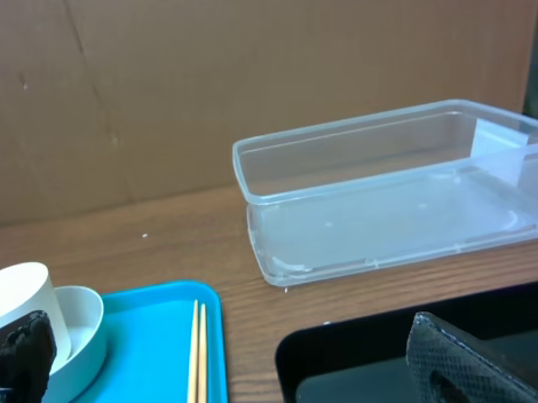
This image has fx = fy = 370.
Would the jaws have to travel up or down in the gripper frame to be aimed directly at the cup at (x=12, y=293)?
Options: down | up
down
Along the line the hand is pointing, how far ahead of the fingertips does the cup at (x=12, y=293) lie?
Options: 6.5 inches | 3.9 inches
6.5 inches
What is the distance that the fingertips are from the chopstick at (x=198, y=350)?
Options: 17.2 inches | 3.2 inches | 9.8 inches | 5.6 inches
9.8 inches
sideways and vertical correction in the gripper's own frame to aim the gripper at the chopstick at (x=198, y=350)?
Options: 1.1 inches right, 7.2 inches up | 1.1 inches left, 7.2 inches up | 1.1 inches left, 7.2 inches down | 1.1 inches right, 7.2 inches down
1.1 inches left, 7.2 inches down
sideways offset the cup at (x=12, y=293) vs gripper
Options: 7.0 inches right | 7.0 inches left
7.0 inches left
